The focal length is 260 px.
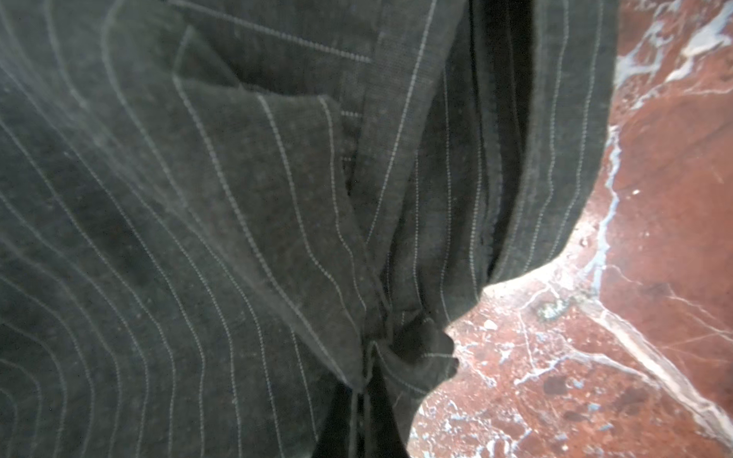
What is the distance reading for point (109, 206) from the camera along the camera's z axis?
0.247ft

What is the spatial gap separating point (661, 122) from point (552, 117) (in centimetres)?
5.0

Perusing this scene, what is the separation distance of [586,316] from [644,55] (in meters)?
0.091

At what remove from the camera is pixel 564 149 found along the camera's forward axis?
0.259 feet

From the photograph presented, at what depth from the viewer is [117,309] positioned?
0.286ft

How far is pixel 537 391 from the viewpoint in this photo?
12.0cm

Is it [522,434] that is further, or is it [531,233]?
[522,434]

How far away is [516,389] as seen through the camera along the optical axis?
4.79 inches

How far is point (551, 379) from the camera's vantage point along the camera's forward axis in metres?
0.117

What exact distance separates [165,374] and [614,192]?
0.581ft

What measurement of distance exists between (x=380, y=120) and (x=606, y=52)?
0.067 metres

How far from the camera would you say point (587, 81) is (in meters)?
0.075

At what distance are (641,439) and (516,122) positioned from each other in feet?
0.462

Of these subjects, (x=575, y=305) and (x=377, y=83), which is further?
(x=575, y=305)

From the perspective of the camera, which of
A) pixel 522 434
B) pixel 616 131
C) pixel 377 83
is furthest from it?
pixel 522 434

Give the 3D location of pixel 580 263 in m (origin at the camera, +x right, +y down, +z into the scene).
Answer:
(0.085, 0.013, 0.105)

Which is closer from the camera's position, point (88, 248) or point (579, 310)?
point (88, 248)

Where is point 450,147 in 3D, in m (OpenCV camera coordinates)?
(0.028, -0.026, 0.088)

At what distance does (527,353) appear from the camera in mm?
117

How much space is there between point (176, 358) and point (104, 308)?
1.10 inches

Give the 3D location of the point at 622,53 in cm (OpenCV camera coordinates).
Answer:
(8.7, -5.6, 8.9)

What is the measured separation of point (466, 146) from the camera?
8.5 centimetres

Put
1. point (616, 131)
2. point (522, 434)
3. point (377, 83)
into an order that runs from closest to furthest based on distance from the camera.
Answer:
1. point (377, 83)
2. point (616, 131)
3. point (522, 434)
